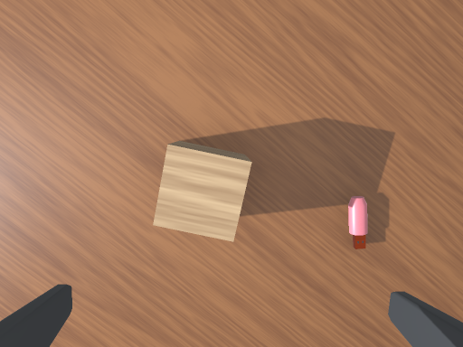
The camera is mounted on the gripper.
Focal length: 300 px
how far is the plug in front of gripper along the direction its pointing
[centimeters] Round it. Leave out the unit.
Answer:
13
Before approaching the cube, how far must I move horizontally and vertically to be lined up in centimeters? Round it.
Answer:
1 to the left, 2 up
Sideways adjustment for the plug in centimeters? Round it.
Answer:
11 to the right
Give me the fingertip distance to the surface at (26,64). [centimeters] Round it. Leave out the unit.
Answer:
24
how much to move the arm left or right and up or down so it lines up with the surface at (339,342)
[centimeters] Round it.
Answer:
11 to the right, 13 down
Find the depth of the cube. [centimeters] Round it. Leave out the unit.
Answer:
19
